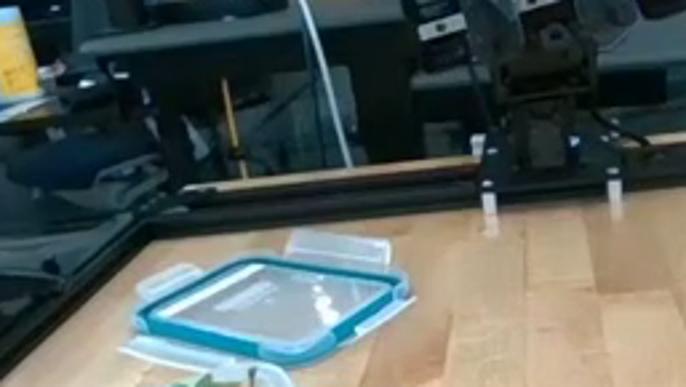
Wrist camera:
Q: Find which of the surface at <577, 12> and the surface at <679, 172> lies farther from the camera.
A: Looks like the surface at <679, 172>.
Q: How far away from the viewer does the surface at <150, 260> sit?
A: Its depth is about 75.8 centimeters.
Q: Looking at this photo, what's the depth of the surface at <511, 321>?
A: Somewhere near 52.5 centimeters.
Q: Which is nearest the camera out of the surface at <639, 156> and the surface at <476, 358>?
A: The surface at <476, 358> is closer to the camera.
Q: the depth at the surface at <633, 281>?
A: Close to 54.8 centimeters.
